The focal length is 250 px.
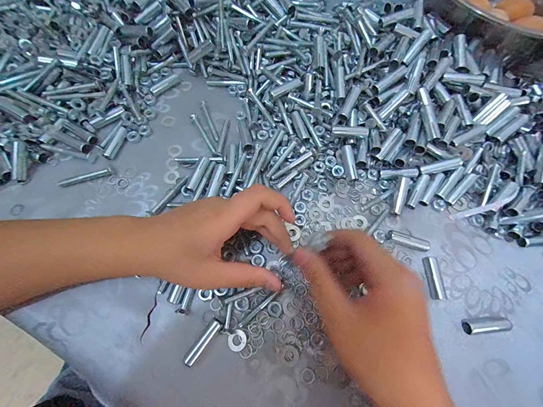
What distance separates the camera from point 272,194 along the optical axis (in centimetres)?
18.3

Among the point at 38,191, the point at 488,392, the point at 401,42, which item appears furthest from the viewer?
the point at 401,42

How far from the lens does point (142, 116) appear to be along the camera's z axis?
0.291m

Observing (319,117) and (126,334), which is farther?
(319,117)

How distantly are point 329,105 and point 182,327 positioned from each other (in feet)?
0.885

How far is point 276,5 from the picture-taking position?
1.033ft

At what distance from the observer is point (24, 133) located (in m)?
0.261

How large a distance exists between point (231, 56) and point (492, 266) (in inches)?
14.52

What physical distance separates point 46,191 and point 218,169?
0.580ft

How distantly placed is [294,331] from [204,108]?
0.264 m

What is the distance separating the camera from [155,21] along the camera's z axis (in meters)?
0.303

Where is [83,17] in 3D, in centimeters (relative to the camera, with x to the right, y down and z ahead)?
(-22.9, -22.8, 30.4)

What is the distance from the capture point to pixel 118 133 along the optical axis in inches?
10.89

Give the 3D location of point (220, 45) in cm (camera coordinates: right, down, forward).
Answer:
(-6.2, -19.2, 30.3)

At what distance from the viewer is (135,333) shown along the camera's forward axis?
213 millimetres

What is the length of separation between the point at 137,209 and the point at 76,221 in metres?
0.053

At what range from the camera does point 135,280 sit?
226 millimetres

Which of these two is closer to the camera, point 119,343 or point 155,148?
point 119,343

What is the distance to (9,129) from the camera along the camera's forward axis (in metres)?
0.260

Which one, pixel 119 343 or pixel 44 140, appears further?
pixel 44 140

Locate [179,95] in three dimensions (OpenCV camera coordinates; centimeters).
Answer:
(-11.5, -13.6, 31.3)

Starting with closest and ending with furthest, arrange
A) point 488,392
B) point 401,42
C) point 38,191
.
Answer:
point 488,392 < point 38,191 < point 401,42

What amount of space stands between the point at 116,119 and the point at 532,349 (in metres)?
0.477
